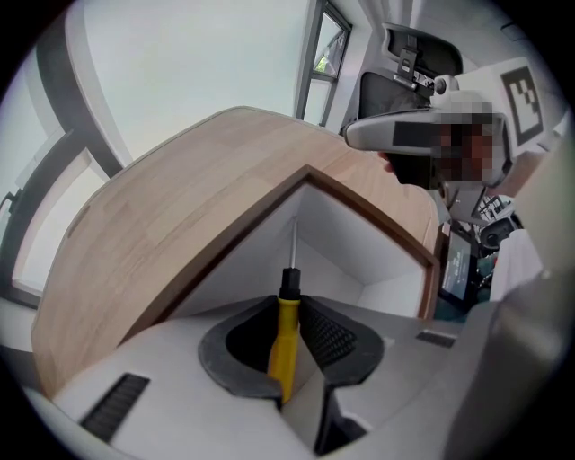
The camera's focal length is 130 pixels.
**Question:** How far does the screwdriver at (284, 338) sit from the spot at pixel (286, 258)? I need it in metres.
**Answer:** ~0.082m

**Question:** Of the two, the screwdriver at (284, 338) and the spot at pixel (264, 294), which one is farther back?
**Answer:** the spot at pixel (264, 294)

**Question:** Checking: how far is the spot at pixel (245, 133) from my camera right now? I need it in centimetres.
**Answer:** It's about 30.0cm away.

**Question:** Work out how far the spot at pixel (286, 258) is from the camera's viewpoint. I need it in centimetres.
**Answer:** It's roughly 15.4cm from the lens.

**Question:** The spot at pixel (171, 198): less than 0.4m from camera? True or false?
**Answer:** true

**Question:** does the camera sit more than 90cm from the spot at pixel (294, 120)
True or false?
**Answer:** false

